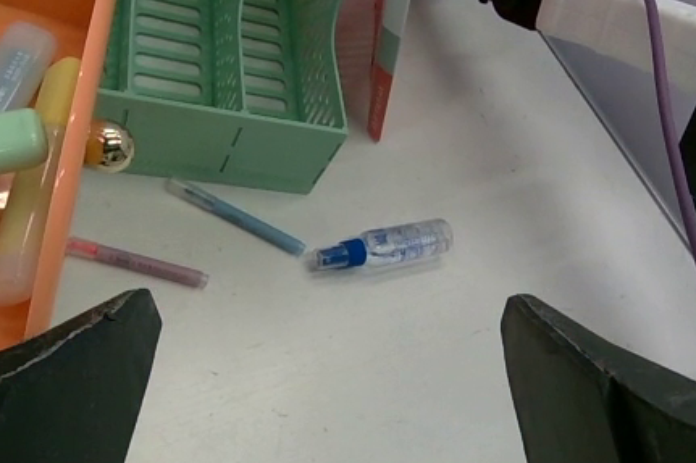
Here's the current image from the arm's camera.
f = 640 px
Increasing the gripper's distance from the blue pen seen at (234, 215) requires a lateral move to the right.
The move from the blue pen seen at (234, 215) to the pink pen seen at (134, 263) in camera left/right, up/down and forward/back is 6.3 cm left, 3.6 cm down and 5.3 cm back.
